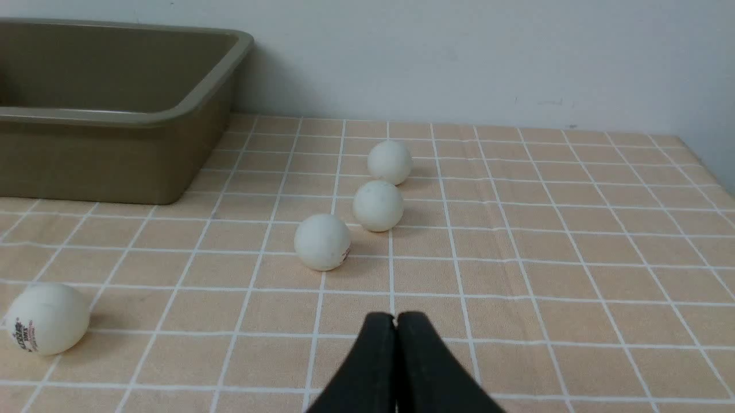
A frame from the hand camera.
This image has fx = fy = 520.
Please verify whether the lens is less than 7.8 inches from pixel (654, 316). no
Please verify whether the lens is less than 6 inches from pixel (619, 378). no
Please verify whether the lens is less than 9.2 inches from pixel (249, 130). no
